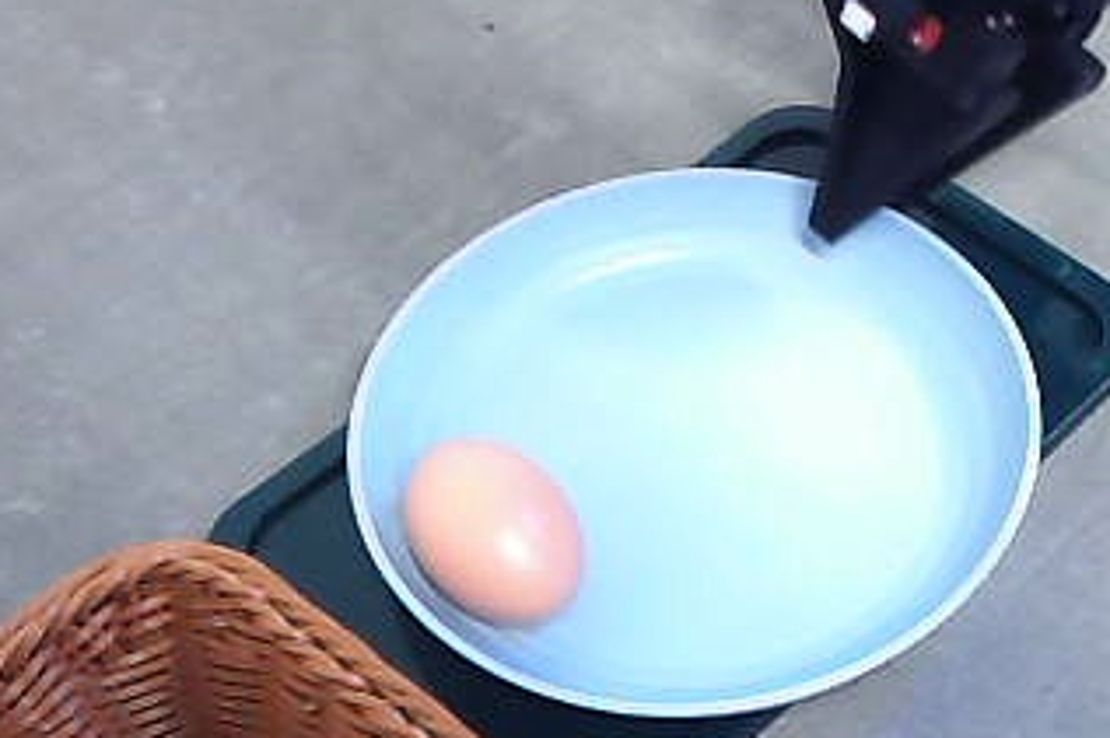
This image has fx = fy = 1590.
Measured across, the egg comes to fifty-five millimetres.
